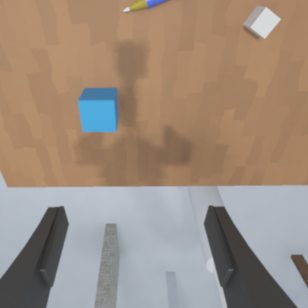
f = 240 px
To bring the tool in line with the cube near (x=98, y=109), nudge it left.
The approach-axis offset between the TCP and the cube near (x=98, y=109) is 18.5 centimetres.
